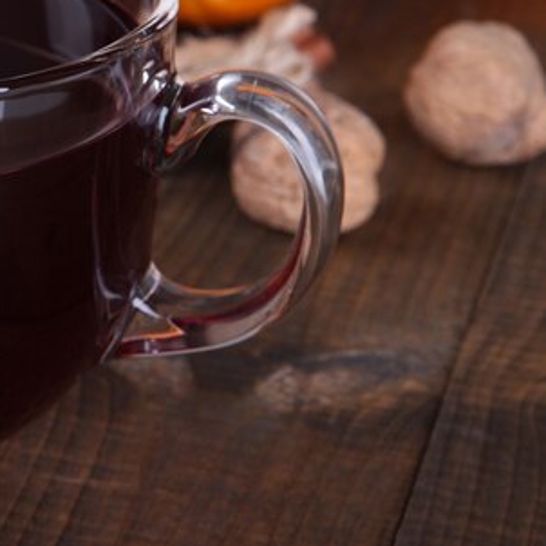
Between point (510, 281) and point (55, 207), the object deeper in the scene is point (510, 281).
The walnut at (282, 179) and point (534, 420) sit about 82 millimeters from each other.
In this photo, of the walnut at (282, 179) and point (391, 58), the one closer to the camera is the walnut at (282, 179).
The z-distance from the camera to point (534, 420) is 498 millimeters.
